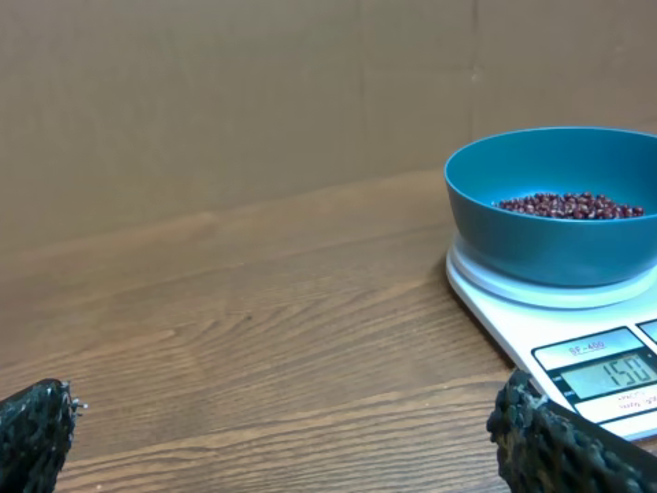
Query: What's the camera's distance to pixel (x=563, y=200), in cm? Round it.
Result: approximately 39 cm
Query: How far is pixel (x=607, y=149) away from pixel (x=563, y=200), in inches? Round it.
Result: approximately 2 in
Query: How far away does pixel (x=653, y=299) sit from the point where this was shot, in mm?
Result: approximately 323 mm
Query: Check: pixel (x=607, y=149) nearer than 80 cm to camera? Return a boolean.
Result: true
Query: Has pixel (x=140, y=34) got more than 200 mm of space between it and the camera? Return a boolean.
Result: true
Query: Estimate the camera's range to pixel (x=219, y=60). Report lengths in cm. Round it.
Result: approximately 53 cm
